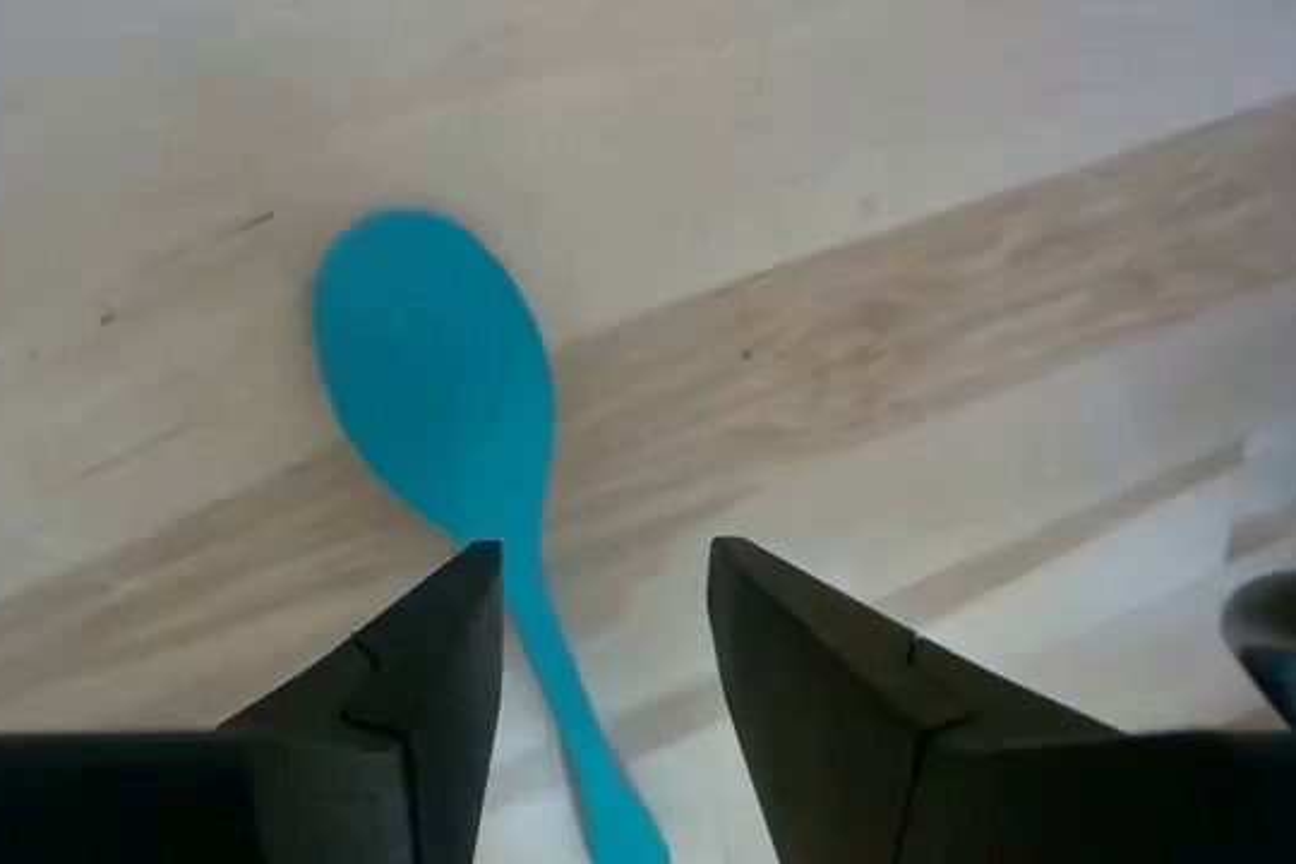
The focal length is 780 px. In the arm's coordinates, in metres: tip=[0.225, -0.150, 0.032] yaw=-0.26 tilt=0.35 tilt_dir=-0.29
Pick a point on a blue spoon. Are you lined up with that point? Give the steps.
Blue spoon: pixel (433, 356)
Spot straight below the gripper: (506, 445)
Gap right in the picture ≈ -0.015 m
Gap up in the picture ≈ 0.021 m
Picture right, in the arm's axes = (cos(yaw), sin(yaw)) = (cos(-0.26), sin(-0.26)) = (0.966, -0.257)
Picture up, in the arm's axes = (-sin(yaw), cos(yaw)) = (0.257, 0.966)
Move = gap right × picture right + gap up × picture up = -0.015 × (0.966, -0.257) + 0.021 × (0.257, 0.966) = (-0.009, 0.024) m
New position = tip + move = (0.225, -0.150) + (-0.009, 0.024) = (0.216, -0.126) m
Distance to move = √((-0.009)² + 0.024²) = 0.026 m
Lined up (within 0.02 m)? 0.026 ≥ 0.02, so no
